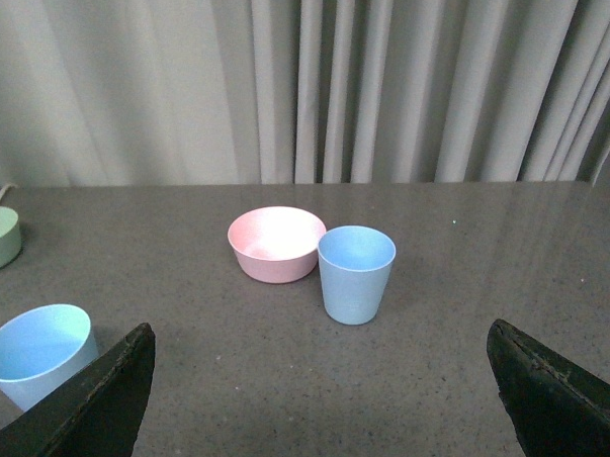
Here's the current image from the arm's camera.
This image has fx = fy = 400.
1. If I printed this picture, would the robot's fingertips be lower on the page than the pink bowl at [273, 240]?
Yes.
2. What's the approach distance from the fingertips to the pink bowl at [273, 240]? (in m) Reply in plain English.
The gripper's remaining advance to be level with the pink bowl at [273, 240] is 0.40 m.
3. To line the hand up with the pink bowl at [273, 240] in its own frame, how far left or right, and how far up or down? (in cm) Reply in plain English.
The sideways and vertical offset from the gripper's axis to the pink bowl at [273, 240] is 3 cm left and 20 cm down.
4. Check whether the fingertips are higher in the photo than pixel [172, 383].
Yes.
